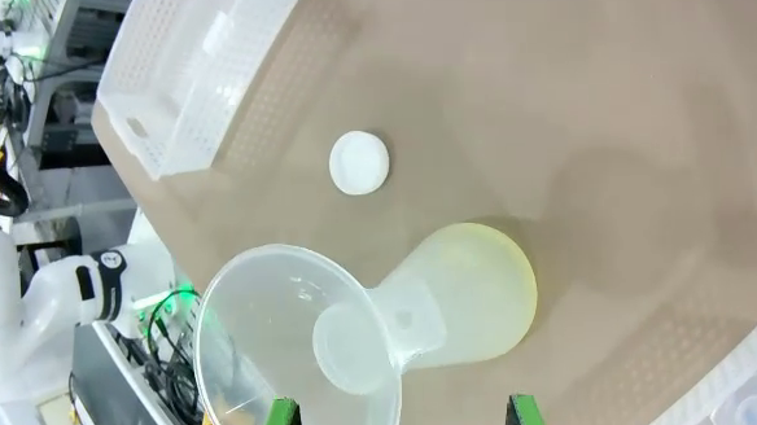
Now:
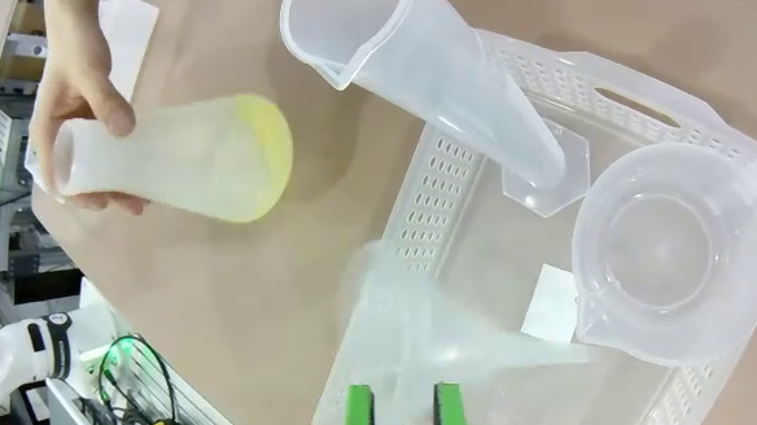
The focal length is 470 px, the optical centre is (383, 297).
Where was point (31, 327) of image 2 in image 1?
[80, 270]
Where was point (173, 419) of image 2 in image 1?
[232, 387]
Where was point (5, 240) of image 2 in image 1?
[43, 114]
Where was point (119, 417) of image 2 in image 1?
[164, 369]
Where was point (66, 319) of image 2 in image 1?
[120, 261]
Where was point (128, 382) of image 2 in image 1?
[180, 331]
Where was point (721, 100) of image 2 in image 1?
out of view
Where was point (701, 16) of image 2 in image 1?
out of view
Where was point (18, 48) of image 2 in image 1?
out of view
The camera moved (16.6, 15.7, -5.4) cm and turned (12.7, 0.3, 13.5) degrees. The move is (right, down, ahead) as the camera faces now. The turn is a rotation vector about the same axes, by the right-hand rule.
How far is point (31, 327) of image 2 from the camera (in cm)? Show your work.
Match in image 1: (80, 270)
Lens distortion: too large to triangulate
Depth by eye ≈ 68.3 cm
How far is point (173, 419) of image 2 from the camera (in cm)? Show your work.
Match in image 1: (232, 387)
Lens distortion: too large to triangulate
Depth by eye ≈ 74.9 cm
